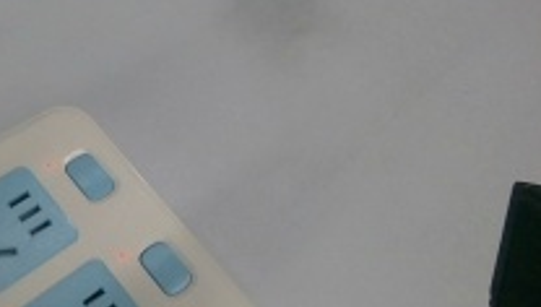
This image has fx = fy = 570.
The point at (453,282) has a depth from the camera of 257 mm.
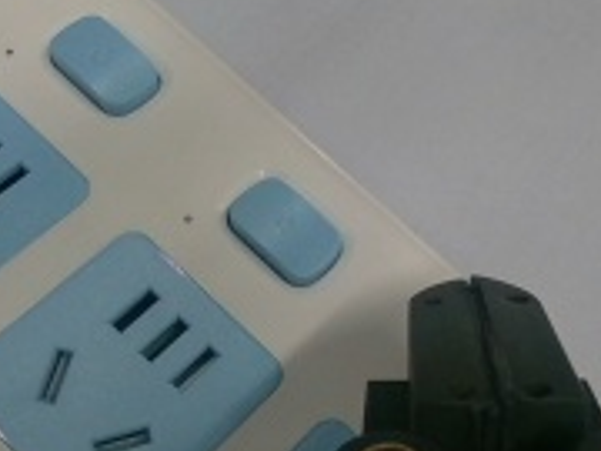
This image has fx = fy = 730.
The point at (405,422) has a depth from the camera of 83 mm.
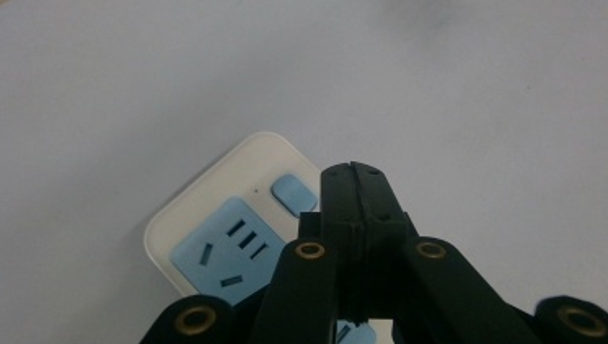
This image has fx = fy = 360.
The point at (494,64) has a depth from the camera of 208 mm.
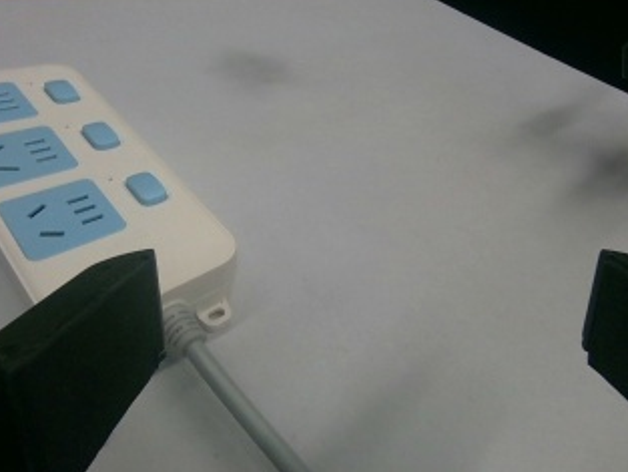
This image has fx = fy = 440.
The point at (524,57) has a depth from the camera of 496 mm.
